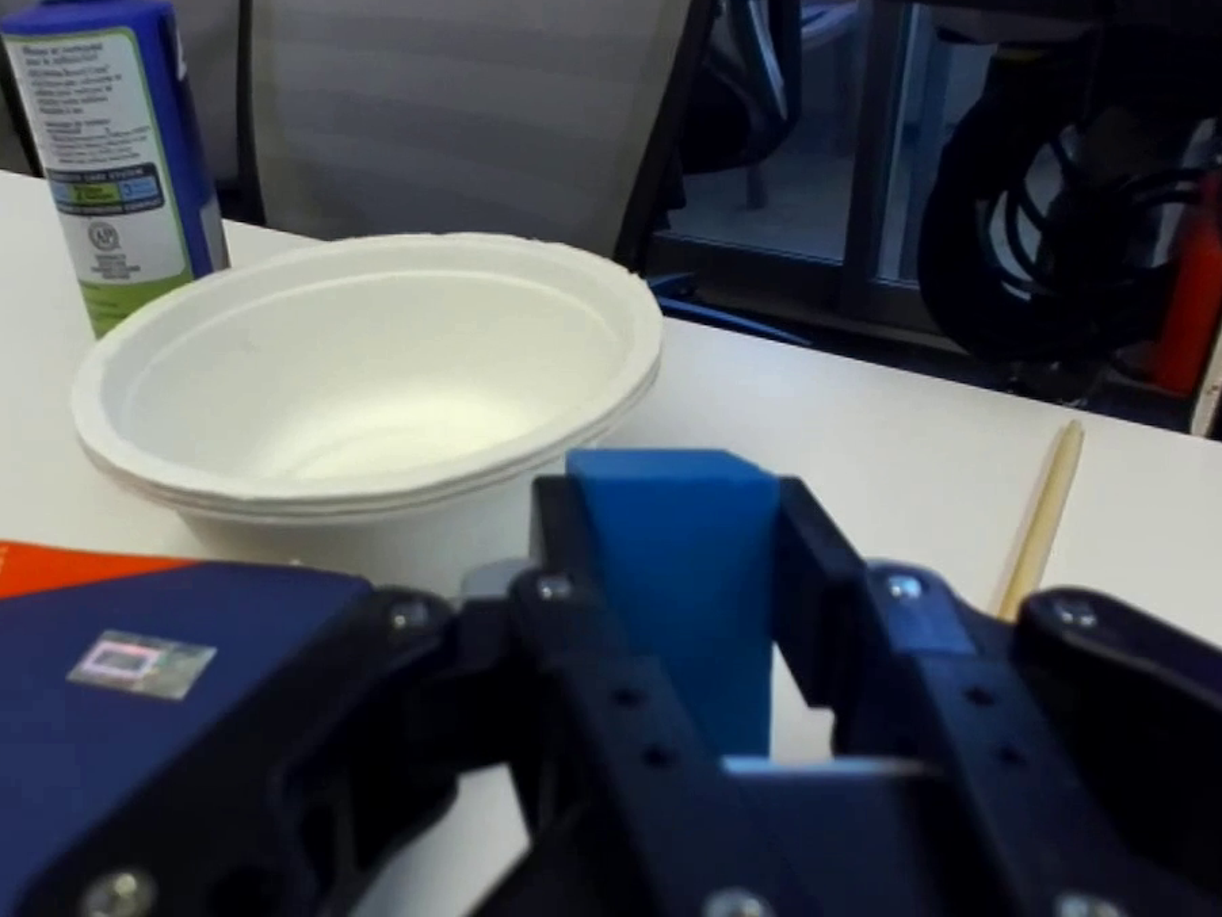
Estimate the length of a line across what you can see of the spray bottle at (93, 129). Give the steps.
Physical size ≈ 5.0 cm
Endpoints: (33, 148), (192, 99)
Apparent size = √((192 - 33)² + (148 - 99)²) = 166 px
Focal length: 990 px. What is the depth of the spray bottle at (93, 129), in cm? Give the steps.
Depth = focal length × physical size / apparent size = 990 × 5.0 / 166 = 29.8 cm
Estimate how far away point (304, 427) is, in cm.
31.7
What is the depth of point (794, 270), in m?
1.96
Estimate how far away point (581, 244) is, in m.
0.61
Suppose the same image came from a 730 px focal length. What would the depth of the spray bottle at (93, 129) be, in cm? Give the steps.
Depth = focal length × physical size / apparent size = 730 × 5.0 / 166 = 22.0 cm
